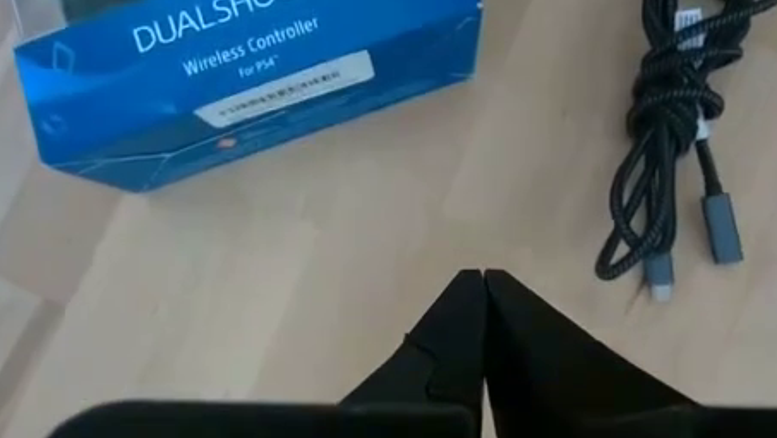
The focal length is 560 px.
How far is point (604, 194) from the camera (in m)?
0.255
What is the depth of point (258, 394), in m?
0.244
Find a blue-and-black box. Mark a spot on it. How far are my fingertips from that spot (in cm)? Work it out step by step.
Where the fingertips would meet: pixel (478, 302), depth ≈ 11.0 cm
Blue-and-black box: pixel (316, 30), depth ≈ 19.9 cm
Forward = object depth - fingertip depth = 19.9 - 11.0 = 8.9 cm
Right of the fingertips ≈ -5.0 cm
Down from the fingertips ≈ -8.2 cm
Distance = sqrt(forward^2 + right^2 + down^2) = sqrt(8.9^2 + (-5.0)^2 + (-8.2)^2) = 13.1 cm
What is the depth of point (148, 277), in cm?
25.1
